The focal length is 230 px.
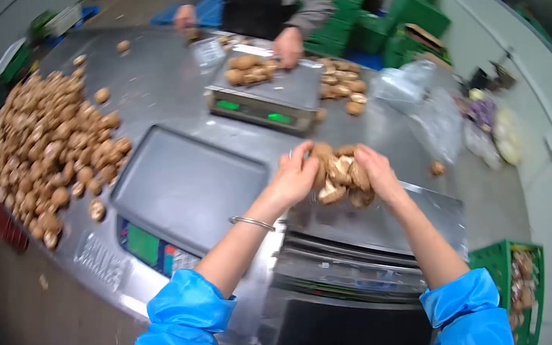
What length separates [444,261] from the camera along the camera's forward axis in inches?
10.57

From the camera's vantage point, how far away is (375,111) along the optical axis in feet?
3.144

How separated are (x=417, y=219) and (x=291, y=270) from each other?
23.4 centimetres

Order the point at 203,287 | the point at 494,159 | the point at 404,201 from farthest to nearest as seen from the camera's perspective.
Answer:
the point at 494,159 > the point at 404,201 > the point at 203,287

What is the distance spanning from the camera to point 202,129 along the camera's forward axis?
0.740 meters

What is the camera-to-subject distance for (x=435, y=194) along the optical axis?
0.510 m

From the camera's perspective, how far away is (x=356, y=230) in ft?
1.454

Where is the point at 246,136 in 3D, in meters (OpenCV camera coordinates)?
(-0.093, -0.113, 0.732)

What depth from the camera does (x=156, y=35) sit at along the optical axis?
95.7cm

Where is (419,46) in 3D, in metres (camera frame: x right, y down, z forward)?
(1.432, -1.282, 1.786)

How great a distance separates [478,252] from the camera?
0.544 metres

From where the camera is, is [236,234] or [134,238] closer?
[236,234]

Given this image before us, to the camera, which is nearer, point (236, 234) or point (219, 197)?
point (236, 234)

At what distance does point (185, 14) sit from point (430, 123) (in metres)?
1.171

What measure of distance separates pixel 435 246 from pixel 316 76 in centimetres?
64.8

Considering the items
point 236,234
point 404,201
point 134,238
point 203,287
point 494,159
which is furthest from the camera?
point 494,159

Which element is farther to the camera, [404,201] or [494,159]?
[494,159]

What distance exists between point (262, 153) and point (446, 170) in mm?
776

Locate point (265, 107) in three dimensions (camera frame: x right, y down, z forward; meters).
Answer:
(-0.033, -0.196, 0.685)

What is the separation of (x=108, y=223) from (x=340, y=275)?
613 mm

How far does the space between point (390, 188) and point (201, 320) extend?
1.048ft

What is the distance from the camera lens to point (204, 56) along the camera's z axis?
87.4cm

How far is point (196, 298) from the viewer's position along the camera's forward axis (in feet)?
0.750
